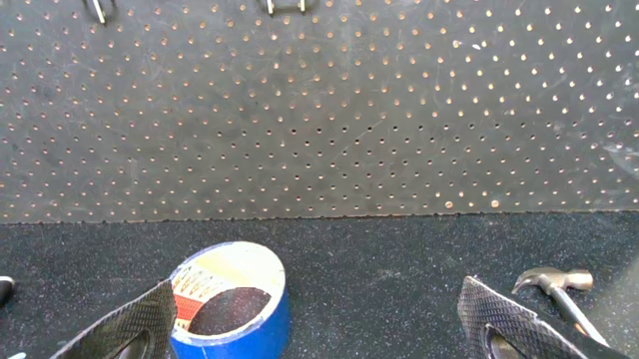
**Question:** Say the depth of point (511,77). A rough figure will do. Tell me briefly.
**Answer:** I'd say 12 in.

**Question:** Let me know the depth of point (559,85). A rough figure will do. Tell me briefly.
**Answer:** Point (559,85) sits about 12 in away.

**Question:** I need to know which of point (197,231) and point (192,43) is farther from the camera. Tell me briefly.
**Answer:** Point (197,231) is further away.

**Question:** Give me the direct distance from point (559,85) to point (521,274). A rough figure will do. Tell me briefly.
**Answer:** Around 7 in, point to point.

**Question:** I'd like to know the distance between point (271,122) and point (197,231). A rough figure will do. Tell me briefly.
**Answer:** ~6 in

